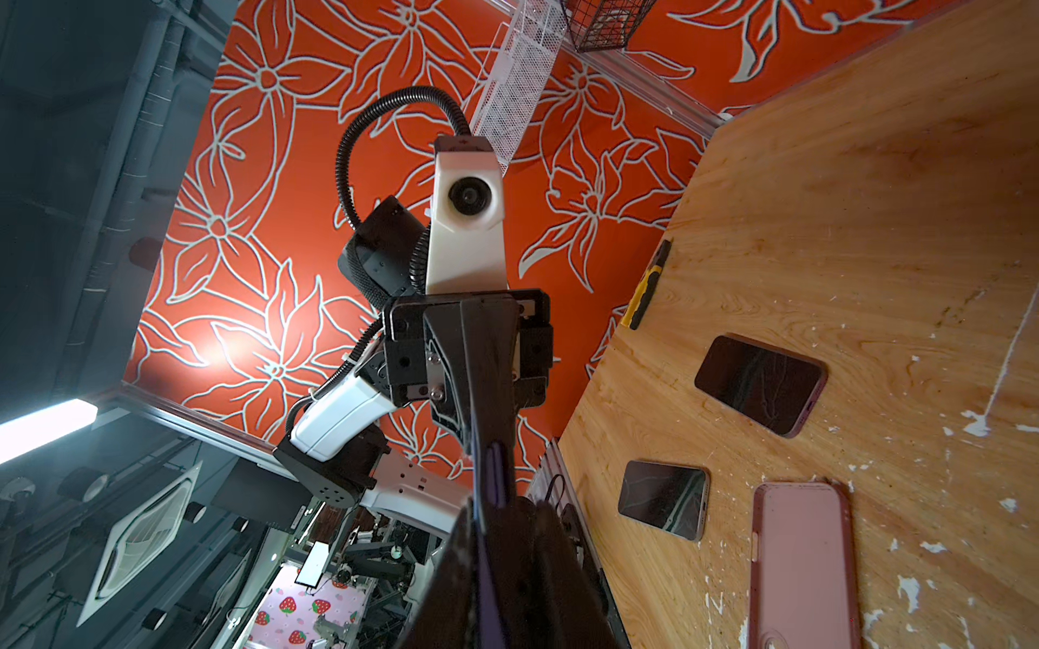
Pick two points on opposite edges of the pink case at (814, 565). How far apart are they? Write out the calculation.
Actual size ≈ 7.7 cm
Endpoints: (751, 565), (854, 565)
Size in the image = 854 - 751 = 103 px
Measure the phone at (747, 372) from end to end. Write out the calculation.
Actual size ≈ 13.7 cm
Endpoints: (707, 352), (813, 405)
Size in the image = sqrt((813 - 707)^2 + (405 - 352)^2) = 119 px
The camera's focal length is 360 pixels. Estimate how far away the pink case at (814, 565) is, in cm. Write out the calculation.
Distance from the camera = focal length * actual size / size in the image = 360 * 7.7 / 103 = 26.9 cm
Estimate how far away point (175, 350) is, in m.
0.778
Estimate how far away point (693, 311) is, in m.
0.558
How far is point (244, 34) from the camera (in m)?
0.698
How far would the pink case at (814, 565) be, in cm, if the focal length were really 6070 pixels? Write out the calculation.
Distance from the camera = focal length * actual size / size in the image = 6070 * 7.7 / 103 = 453.8 cm
